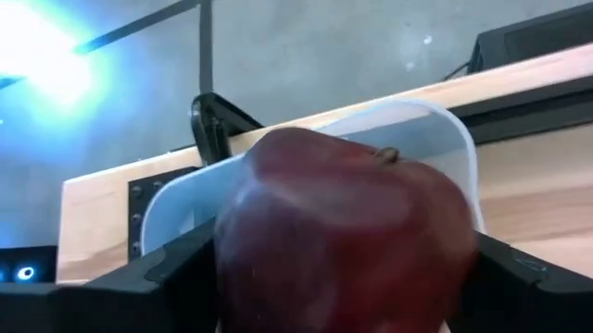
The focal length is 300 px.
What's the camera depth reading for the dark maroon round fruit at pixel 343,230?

about 63 mm

